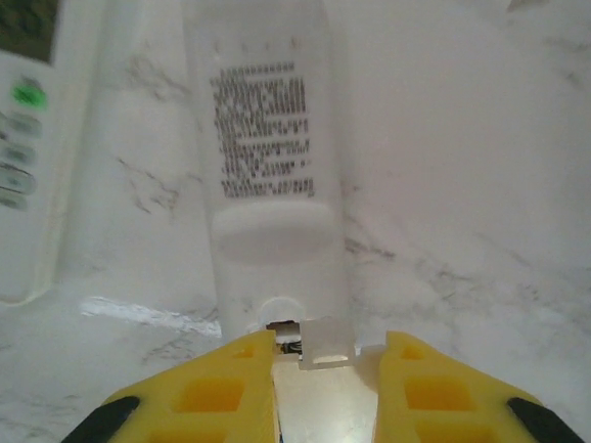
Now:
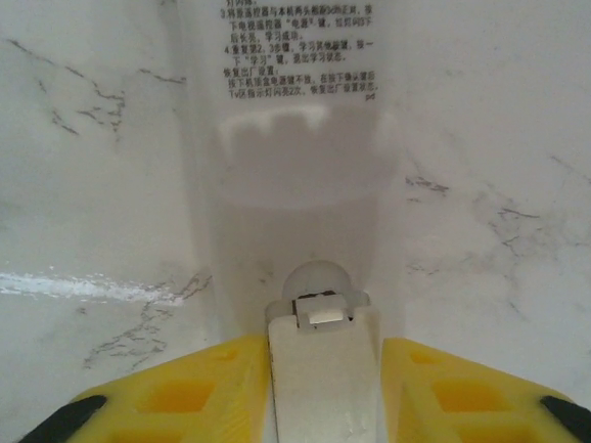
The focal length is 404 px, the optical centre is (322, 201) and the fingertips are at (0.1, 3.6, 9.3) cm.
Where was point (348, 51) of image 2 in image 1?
[295, 168]
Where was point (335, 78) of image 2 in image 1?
[288, 184]
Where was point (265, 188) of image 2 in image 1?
[249, 254]
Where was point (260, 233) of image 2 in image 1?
[247, 281]
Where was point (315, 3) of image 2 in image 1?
[273, 141]
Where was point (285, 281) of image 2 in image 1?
[260, 312]
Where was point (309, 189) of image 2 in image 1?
[277, 256]
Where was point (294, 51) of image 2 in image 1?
[262, 170]
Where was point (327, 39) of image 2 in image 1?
[282, 161]
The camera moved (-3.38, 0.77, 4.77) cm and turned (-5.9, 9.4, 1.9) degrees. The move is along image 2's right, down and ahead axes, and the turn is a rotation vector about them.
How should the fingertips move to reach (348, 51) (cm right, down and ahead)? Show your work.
In image 1: (295, 168)
Lens distortion: small
Without the rotation = (295, 168) rotated by (5.9, -9.4, -1.9) degrees = (224, 126)
Parallax in x = 224 - 348 = -124 px
Pixels from centre = 224 - 322 = -98 px
Depth = (focal length * move right - pixels from centre * move ahead) / parallax = (404 * (-3.38) - (-98) * 4.77) / (-124) = (-1365.52 - (-467.46)) / (-124) = -898.06 / (-124) = 7.2 cm
Right of the camera = (x - centre x) * depth / focal length = (348 - 322) * 7.2 / 404 = 0.5 cm
Down from the camera = (y - centre y) * depth / focal length = (51 - 201) * 7.2 / 404 = -2.7 cm
From the fingertips = (right, down, depth) - fingertips = (0.5, -2.7, 7.2) - (0.1, 3.6, 9.3) = (0.4, -6.3, -2.1) cm
Would the fingertips close on that exact spot? no
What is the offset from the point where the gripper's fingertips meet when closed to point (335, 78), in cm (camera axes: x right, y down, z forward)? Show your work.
In image 1: (288, 184)
Lens distortion: small
Without the rotation = (288, 184) rotated by (5.9, -9.4, -1.9) degrees = (218, 143)
Parallax in x = 218 - 335 = -117 px
Pixels from centre = 218 - 322 = -104 px
Depth = (focal length * move right - pixels from centre * move ahead) / parallax = (404 * (-3.38) - (-104) * 4.77) / (-117) = (-1365.52 - (-496.08)) / (-117) = -869.44 / (-117) = 7.4 cm
Right of the camera = (x - centre x) * depth / focal length = (335 - 322) * 7.4 / 404 = 0.2 cm
Down from the camera = (y - centre y) * depth / focal length = (78 - 201) * 7.4 / 404 = -2.3 cm
From the fingertips = (right, down, depth) - fingertips = (0.2, -2.3, 7.4) - (0.1, 3.6, 9.3) = (0.1, -5.9, -1.9) cm
Would the fingertips close on that exact spot? no
